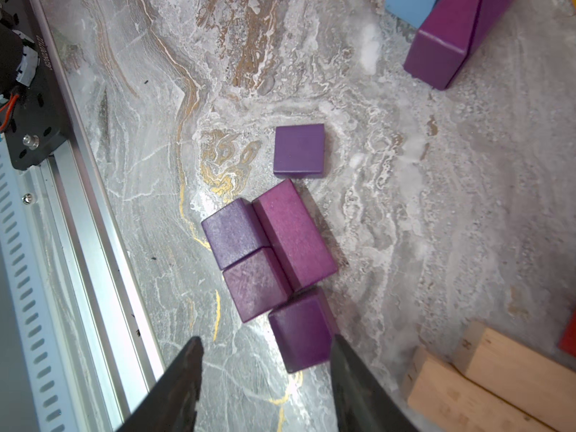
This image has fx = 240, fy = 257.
Q: If the metal rail at column 66, row 261 should be pushed away from the loose purple cube at column 299, row 150, do the fingers go on its right or left side in the camera image?
A: right
Q: Ignoring the half of the frame that the metal rail at column 66, row 261 is in, which half remains to look at, left or right?
A: right
Q: Viewing this photo on a small screen that starts at the top and scrolls down, which of the metal rail at column 66, row 261 or the loose purple cube at column 299, row 150 comes into view first?
A: the loose purple cube
